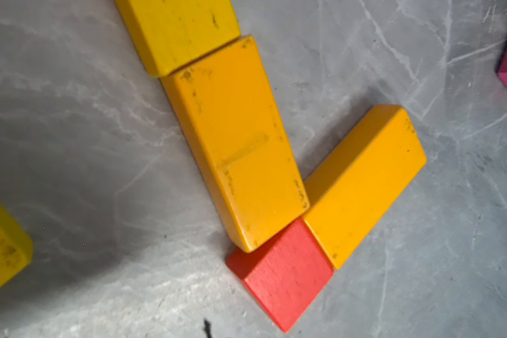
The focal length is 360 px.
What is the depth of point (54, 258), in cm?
11.0
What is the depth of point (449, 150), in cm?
18.5
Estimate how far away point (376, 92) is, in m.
0.158
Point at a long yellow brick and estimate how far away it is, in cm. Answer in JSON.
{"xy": [220, 94], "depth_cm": 11.0}
